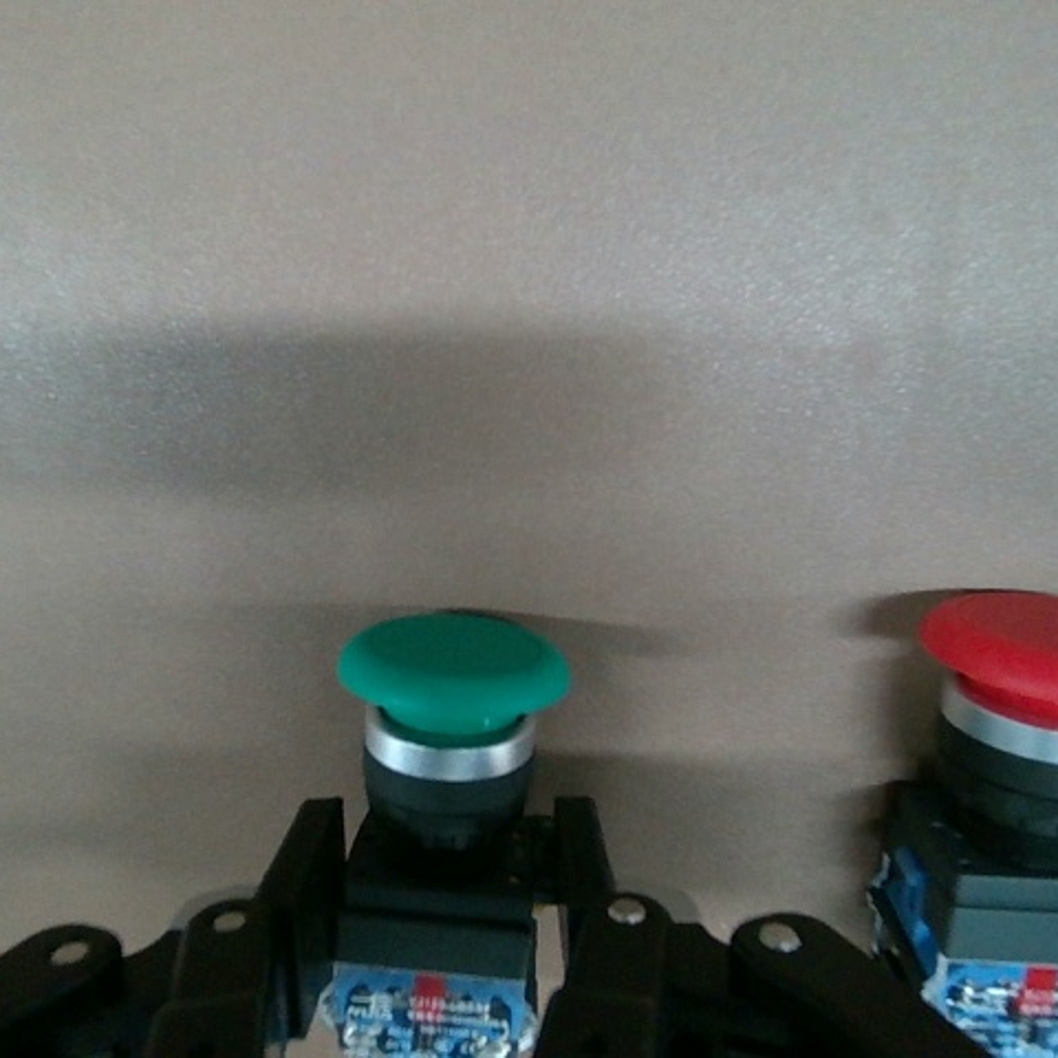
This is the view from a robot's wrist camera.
Along its longest axis, how long is the green-capped button at (450, 673)? Answer: 38 mm
How far does the green-capped button at (450, 673) lie from the point of view of this shot? Answer: 139 mm
How far is the red-capped button at (1054, 662) from where the picture was taken? Answer: 127 mm
